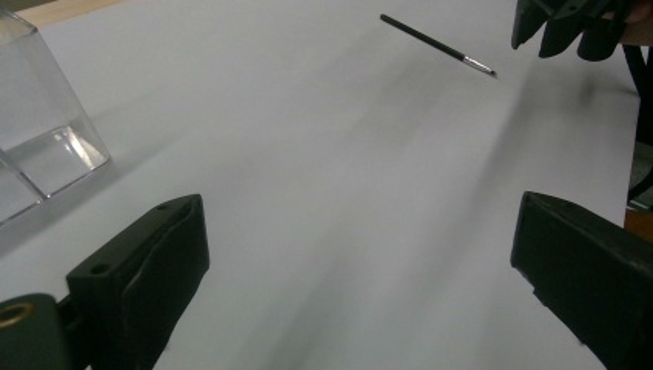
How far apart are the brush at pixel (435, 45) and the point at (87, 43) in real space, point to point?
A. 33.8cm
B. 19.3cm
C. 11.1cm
A
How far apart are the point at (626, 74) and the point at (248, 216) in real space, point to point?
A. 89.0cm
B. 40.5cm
B
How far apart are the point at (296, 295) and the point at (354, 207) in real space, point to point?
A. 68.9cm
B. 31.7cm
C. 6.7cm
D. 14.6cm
C
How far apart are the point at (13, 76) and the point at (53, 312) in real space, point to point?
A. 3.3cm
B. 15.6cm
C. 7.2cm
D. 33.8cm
B
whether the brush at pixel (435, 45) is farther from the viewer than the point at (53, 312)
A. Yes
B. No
A
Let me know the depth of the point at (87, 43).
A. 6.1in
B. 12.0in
B
